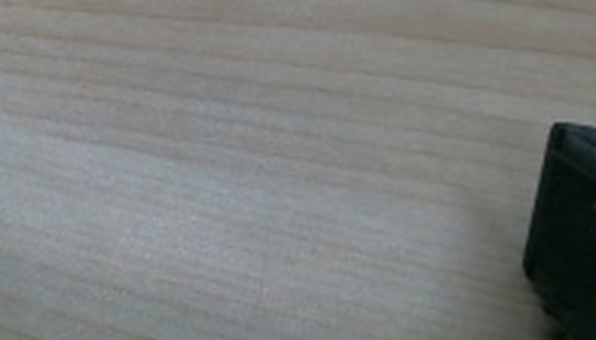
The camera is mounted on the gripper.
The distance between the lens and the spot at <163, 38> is 111 mm.
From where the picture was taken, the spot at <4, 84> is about 102 mm away.
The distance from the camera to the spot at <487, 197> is 112 mm.
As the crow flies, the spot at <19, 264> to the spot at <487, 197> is 72 mm.
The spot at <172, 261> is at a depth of 97 mm.
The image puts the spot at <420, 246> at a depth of 106 mm.
